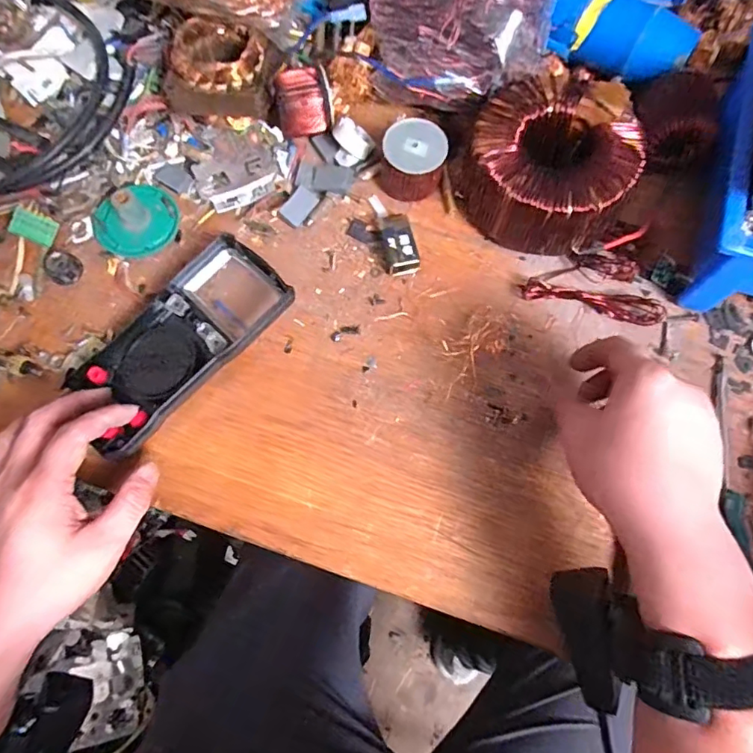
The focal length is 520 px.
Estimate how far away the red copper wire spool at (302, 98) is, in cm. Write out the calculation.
Edges: (303, 66), (303, 137)
True size ≈ 6.2 cm
Apparent size = 137 - 66 = 71 px
Distance from the camera = focal length × true size / apparent size = 520 × 6.2 / 71 = 45.4 cm
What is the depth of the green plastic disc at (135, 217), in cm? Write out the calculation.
Edges: (90, 219), (180, 219)
True size ≈ 7.4 cm
Apparent size = 180 - 90 = 90 px
Distance from the camera = focal length × true size / apparent size = 520 × 7.4 / 90 = 42.8 cm
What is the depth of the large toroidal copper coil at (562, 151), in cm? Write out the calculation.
Edges: (456, 170), (644, 169)
True size ≈ 15.1 cm
Apparent size = √((644 - 456)² + (170 - 169)²) = 188 px
Distance from the camera = focal length × true size / apparent size = 520 × 15.1 / 188 = 41.8 cm
